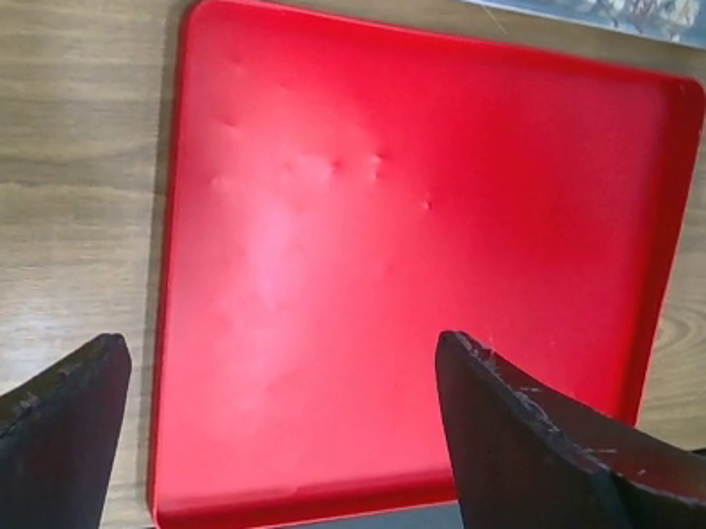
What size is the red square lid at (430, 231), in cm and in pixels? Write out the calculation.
Actual size ≈ 20.4 cm
Endpoints: (409, 505), (446, 37)
Size in the image = √((446 − 409)² + (505 − 37)²) = 469 px
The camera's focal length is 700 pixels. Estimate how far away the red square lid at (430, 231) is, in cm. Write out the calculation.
Depth = focal length × actual size / size in the image = 700 × 20.4 / 469 = 30.4 cm
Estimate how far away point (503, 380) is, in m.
0.112
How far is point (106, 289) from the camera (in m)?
0.245
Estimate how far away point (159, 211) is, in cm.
24.6
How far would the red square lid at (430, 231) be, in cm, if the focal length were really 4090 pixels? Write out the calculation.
Depth = focal length × actual size / size in the image = 4090 × 20.4 / 469 = 177.9 cm
